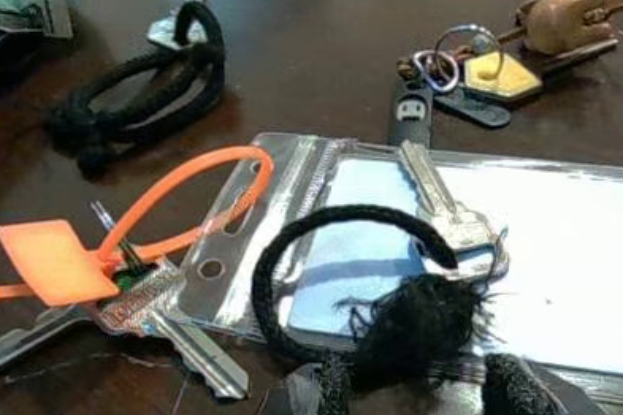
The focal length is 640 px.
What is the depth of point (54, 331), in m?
0.137
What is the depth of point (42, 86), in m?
0.218
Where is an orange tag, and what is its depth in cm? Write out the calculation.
Pixel: (48, 255)
Edges: (25, 282), (80, 244)
Size in pixels = √((80 - 25)² + (282 - 244)²) = 67 px
True size ≈ 1.4 cm
Distance = focal length · true size / size in pixels = 640 · 1.4 / 67 = 13.4 cm
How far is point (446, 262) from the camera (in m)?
0.134
